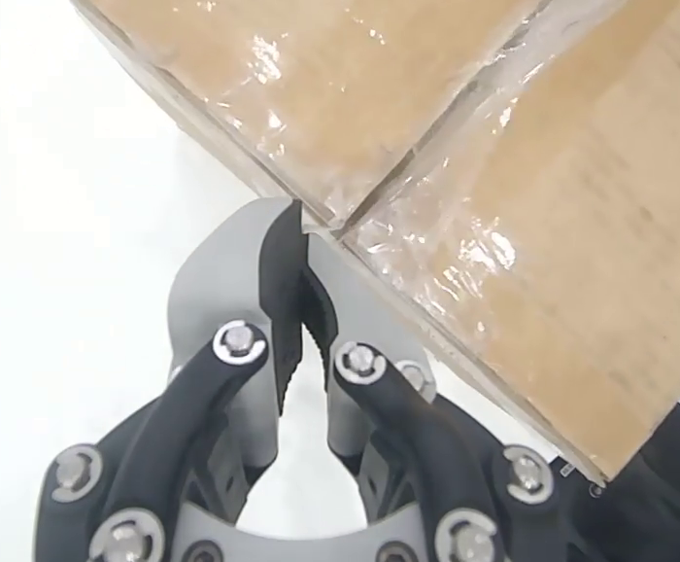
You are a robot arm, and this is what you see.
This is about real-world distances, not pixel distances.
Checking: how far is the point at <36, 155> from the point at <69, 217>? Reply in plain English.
Roughly 4.6 cm.
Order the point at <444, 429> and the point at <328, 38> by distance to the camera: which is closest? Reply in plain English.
Should be the point at <444, 429>.
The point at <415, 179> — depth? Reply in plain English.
About 13.7 cm.
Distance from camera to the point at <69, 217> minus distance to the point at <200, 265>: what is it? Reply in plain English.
It's 18.0 cm farther away.
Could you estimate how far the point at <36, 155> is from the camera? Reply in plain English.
I'd estimate 27.8 cm.
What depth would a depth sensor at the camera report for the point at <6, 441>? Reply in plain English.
Roughly 28.7 cm.
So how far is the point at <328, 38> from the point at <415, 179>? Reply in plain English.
~4.8 cm
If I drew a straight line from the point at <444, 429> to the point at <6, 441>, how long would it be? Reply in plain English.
It comes to 31.9 cm.
